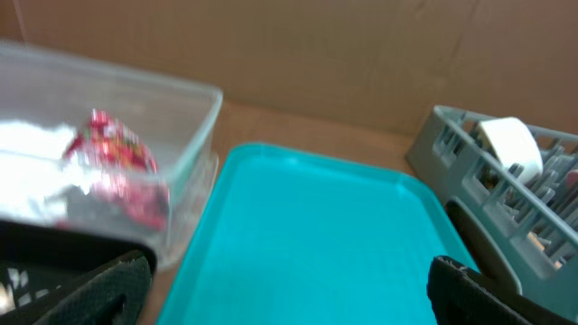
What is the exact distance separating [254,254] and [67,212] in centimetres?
17.5

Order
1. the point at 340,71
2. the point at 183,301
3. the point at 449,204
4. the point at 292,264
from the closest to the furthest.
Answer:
the point at 183,301 → the point at 292,264 → the point at 449,204 → the point at 340,71

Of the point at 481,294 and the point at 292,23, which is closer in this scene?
the point at 481,294

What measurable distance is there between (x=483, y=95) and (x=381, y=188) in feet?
1.165

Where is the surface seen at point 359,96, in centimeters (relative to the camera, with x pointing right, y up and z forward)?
(14.2, 13.6, 59.5)

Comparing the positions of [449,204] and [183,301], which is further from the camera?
[449,204]

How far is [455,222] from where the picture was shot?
39.8 cm

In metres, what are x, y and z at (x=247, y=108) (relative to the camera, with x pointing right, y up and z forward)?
(-0.082, 0.107, 0.576)

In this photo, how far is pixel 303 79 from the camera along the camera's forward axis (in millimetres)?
576

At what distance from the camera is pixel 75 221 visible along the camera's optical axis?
262mm

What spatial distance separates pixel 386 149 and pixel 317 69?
7.97 inches

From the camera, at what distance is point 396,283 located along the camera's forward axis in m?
0.294

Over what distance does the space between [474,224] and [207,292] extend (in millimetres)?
322

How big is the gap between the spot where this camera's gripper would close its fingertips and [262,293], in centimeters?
18.0

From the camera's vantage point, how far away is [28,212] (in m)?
0.252

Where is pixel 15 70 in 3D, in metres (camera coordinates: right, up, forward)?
(-0.318, 0.107, 0.338)

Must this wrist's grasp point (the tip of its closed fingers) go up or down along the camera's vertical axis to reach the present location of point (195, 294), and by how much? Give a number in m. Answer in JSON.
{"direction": "down", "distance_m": 0.075}

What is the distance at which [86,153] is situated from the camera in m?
0.284

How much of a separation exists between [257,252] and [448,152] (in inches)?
12.93

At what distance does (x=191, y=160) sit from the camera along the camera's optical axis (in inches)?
9.16

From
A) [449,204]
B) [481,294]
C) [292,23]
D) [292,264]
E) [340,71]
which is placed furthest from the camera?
[340,71]

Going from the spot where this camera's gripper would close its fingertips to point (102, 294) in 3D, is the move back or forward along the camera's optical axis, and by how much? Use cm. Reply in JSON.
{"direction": "back", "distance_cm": 2.2}

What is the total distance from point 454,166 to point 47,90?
544 millimetres

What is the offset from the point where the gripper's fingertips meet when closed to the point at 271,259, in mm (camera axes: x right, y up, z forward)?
(-17, -61, 192)

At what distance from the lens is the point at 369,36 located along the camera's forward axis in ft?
1.747

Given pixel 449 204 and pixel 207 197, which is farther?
pixel 449 204

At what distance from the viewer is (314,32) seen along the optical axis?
0.528m
